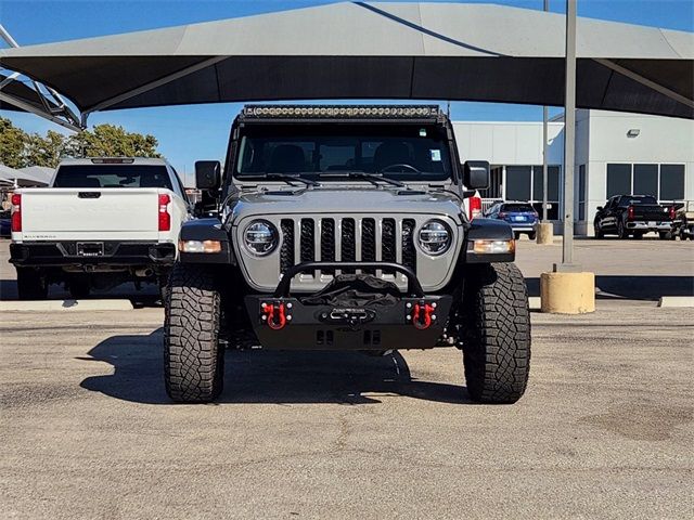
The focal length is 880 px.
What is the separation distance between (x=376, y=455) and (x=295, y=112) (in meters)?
3.12

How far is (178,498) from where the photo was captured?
399 centimetres

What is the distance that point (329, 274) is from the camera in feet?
17.8

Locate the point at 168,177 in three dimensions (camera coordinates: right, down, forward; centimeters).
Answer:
(-257, -120, 1273)

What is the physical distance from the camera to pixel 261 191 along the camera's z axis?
6.45 m

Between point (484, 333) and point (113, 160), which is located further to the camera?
point (113, 160)

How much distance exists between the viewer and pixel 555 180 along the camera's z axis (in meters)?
46.8

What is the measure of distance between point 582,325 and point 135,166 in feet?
21.9

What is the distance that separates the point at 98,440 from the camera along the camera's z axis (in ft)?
16.5

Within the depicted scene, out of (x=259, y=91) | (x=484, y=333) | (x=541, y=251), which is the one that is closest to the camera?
(x=484, y=333)

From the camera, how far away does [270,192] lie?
624 centimetres

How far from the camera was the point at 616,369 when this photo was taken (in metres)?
7.29

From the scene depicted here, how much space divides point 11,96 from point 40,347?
7524mm

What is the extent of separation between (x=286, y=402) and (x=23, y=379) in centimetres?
228

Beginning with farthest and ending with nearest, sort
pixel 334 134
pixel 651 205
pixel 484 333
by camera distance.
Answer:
pixel 651 205 > pixel 334 134 > pixel 484 333

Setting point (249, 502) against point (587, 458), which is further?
point (587, 458)

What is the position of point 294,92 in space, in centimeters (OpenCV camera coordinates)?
(-89, -284, 1498)

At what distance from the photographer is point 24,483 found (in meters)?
4.22

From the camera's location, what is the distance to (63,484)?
4.20 metres

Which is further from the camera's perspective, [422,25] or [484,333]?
[422,25]

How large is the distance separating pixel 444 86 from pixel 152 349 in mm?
8171

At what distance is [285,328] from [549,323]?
5.71 meters

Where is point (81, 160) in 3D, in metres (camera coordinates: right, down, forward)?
(-3.74, -1.40, 12.46)
